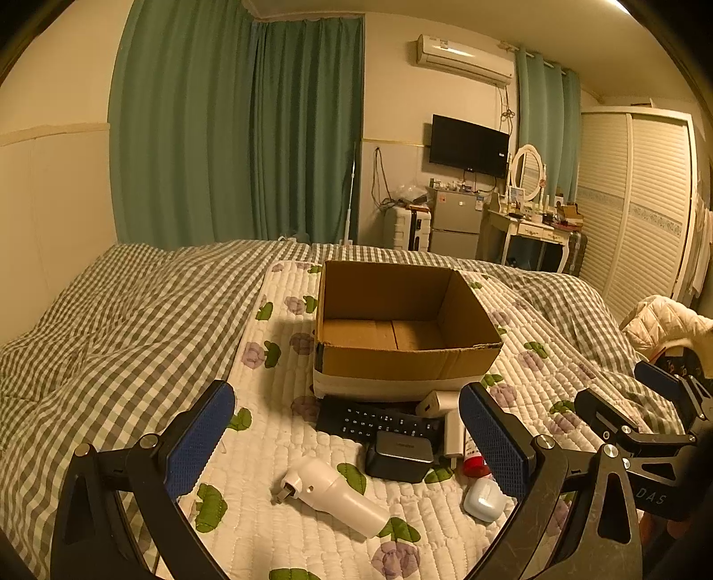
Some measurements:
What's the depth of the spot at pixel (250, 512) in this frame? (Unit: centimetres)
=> The camera is 18.0 cm from the spot at pixel (250, 512).
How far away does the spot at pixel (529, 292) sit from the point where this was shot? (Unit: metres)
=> The depth is 0.513 m.
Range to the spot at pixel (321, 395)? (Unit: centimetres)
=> The camera is 31.0 cm from the spot at pixel (321, 395).
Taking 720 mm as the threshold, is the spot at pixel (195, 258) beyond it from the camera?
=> No
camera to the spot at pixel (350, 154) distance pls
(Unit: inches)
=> About 82.6 in from the camera.
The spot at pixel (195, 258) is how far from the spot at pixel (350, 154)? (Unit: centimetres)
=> My estimate is 203.2 cm.
